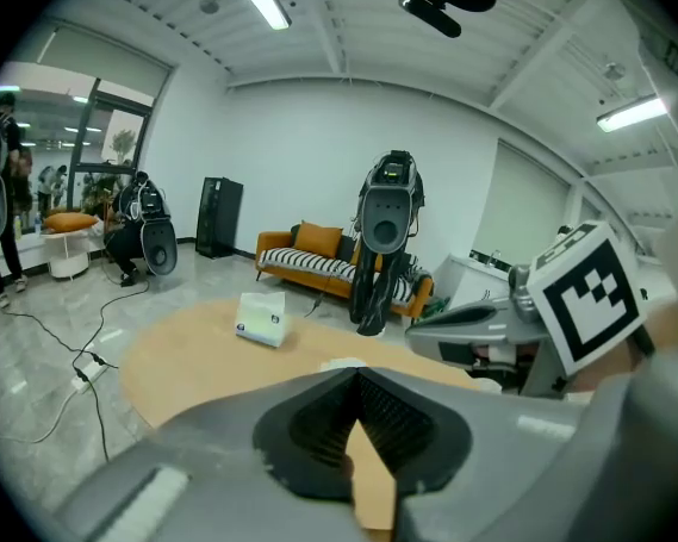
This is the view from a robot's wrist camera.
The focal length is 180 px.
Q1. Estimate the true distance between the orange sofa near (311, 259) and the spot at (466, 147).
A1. Roughly 214.3 centimetres in a straight line.

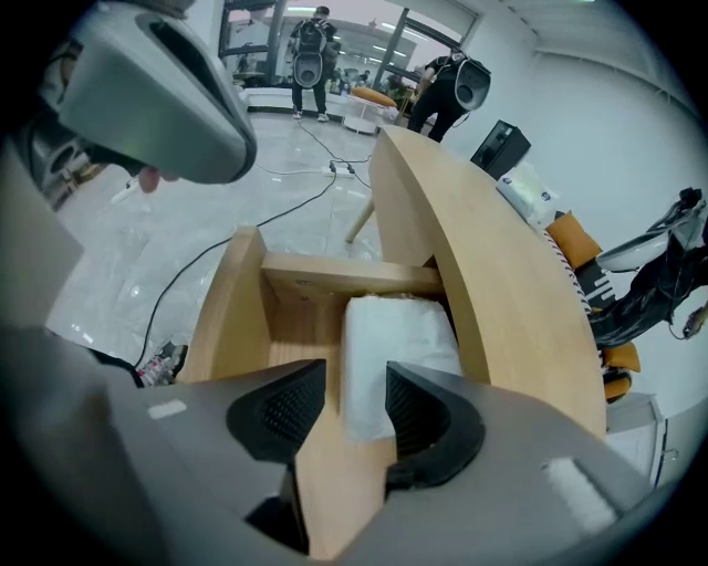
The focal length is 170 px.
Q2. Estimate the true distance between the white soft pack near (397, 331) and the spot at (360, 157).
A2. Roughly 157.4 centimetres in a straight line.

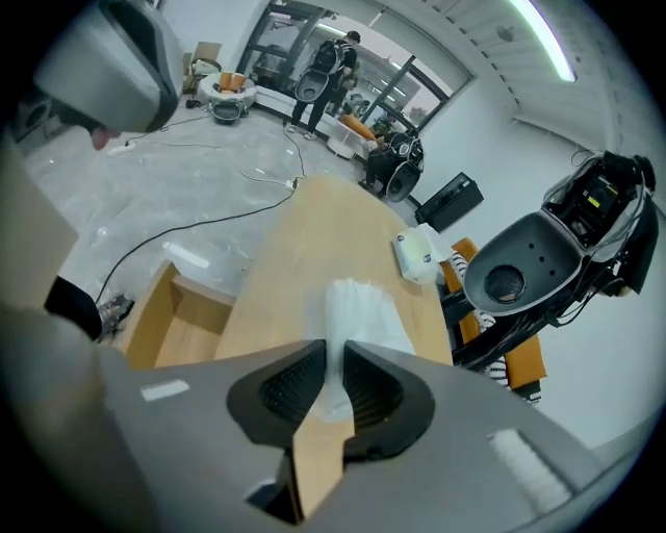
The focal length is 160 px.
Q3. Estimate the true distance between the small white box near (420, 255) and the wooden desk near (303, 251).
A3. Roughly 28.5 centimetres in a straight line.

